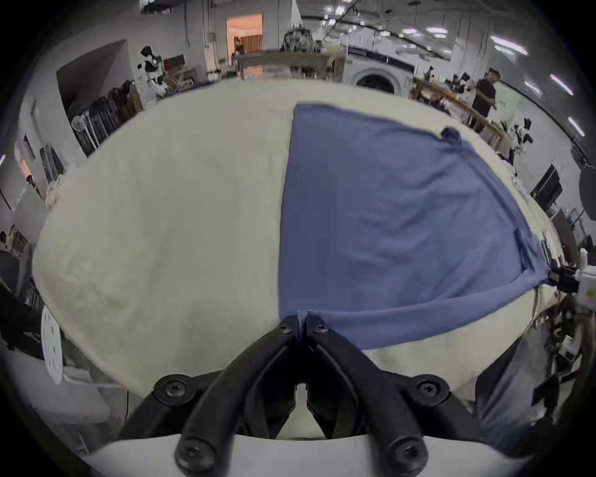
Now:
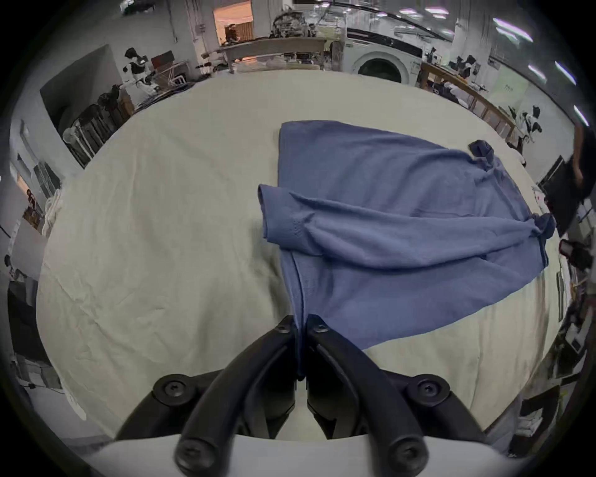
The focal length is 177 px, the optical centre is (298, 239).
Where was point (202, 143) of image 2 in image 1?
[235, 112]
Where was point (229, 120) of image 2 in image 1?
[253, 102]
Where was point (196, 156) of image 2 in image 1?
[232, 117]
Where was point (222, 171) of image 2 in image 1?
[253, 124]
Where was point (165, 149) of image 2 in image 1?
[203, 114]
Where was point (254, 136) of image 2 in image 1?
[274, 110]
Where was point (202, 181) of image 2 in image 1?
[239, 127]
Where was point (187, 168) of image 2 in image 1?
[226, 122]
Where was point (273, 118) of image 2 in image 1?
[286, 103]
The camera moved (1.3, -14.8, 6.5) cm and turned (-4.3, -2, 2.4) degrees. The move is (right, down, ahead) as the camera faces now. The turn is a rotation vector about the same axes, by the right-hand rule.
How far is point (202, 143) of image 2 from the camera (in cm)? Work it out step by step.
Same point in image 1: (235, 112)
Lens distortion: too large to triangulate
Estimated depth ≈ 23.3 cm
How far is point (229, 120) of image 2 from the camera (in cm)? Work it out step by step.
Same point in image 1: (253, 102)
Lens distortion: too large to triangulate
Estimated depth ≈ 26.8 cm
